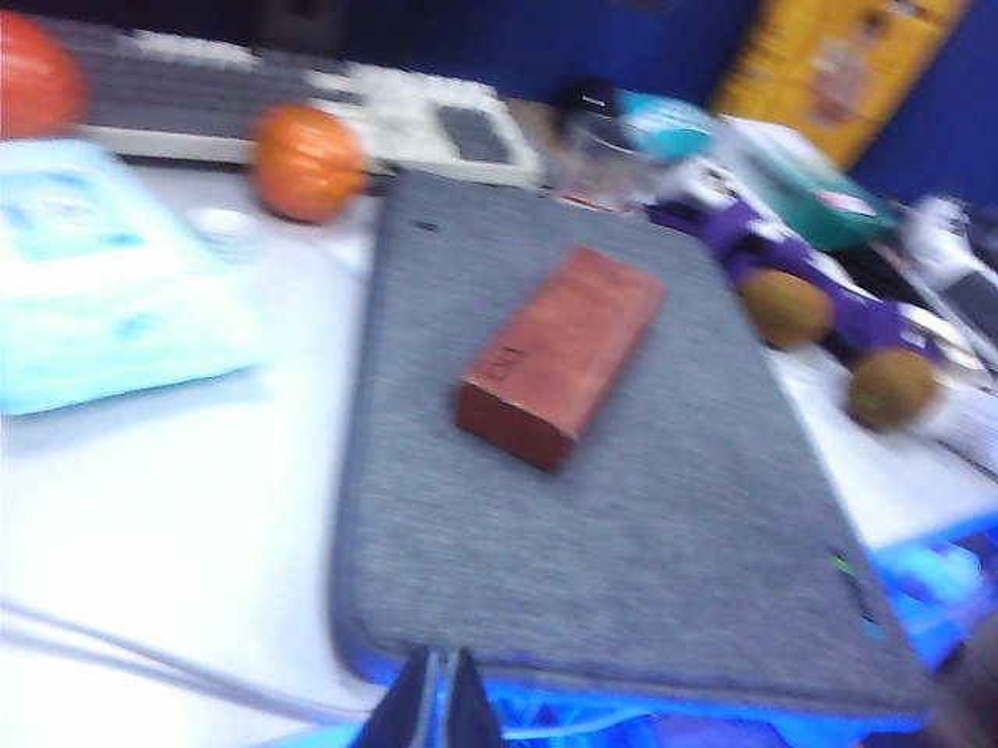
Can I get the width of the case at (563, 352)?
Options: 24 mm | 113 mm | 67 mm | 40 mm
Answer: 67 mm
